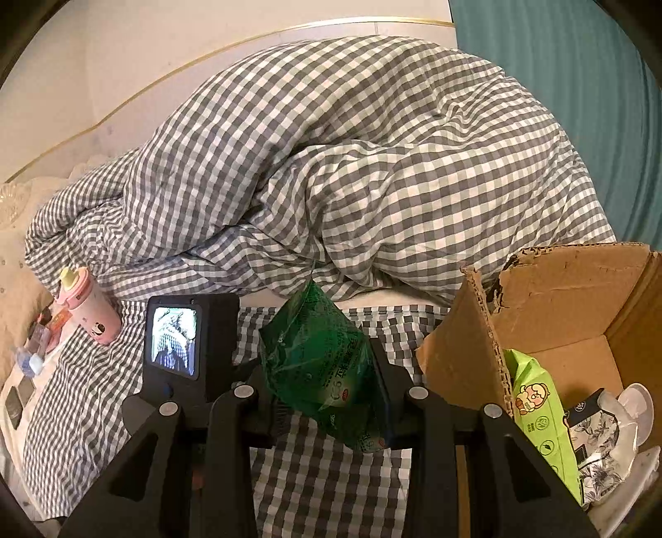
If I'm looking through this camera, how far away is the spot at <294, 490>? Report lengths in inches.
6.6 inches
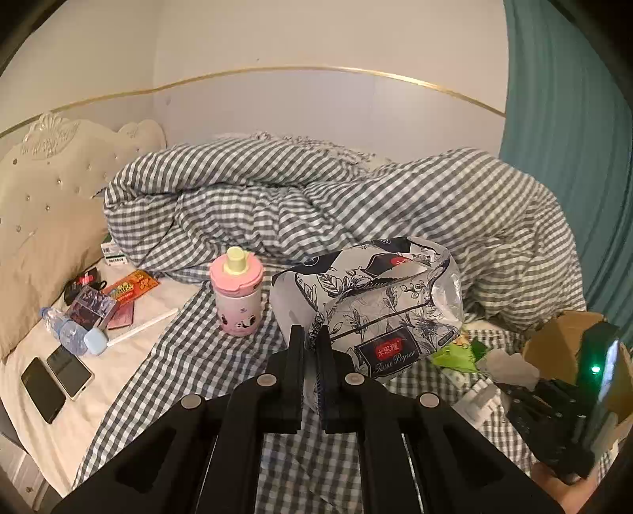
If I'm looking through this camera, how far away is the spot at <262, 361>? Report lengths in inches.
14.6 inches
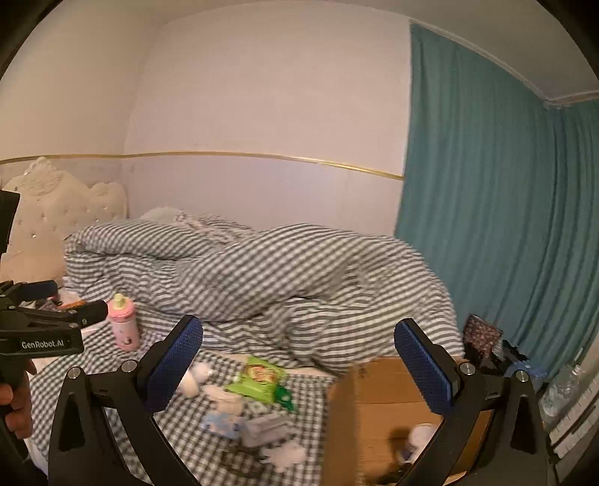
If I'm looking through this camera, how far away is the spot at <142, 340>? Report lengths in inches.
20.5 inches
